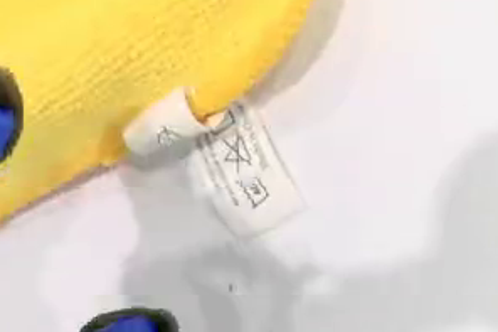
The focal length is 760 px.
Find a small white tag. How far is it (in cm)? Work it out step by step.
Location: (238, 169)
Opposite edges: (214, 128), (270, 228)
Size in the image = sqrt((270 - 214)^2 + (228 - 128)^2) = 115 px
Actual size ≈ 3.4 cm
Depth = focal length * actual size / size in the image = 760 * 3.4 / 115 = 22.5 cm
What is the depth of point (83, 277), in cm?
24.3
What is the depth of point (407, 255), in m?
0.207
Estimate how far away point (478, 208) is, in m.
0.199
